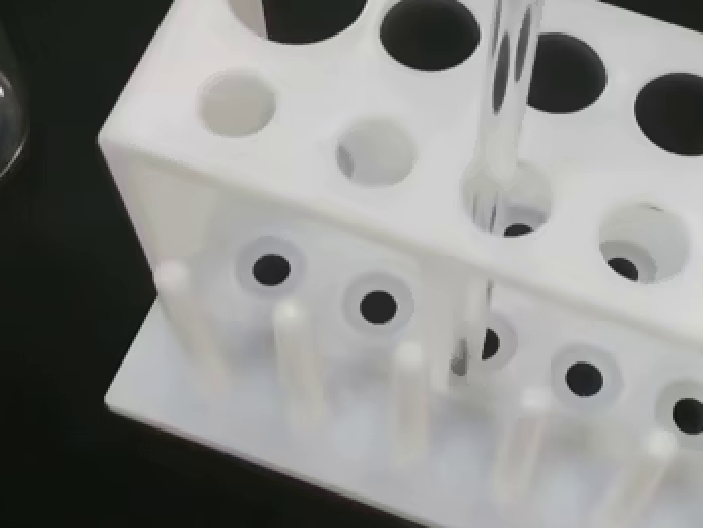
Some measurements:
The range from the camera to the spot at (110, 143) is two hundred fifty-four millimetres.
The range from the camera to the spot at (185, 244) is two hundred ninety-four millimetres.
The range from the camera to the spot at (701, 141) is three hundred forty-four millimetres.
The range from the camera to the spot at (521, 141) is two hundred forty-nine millimetres.
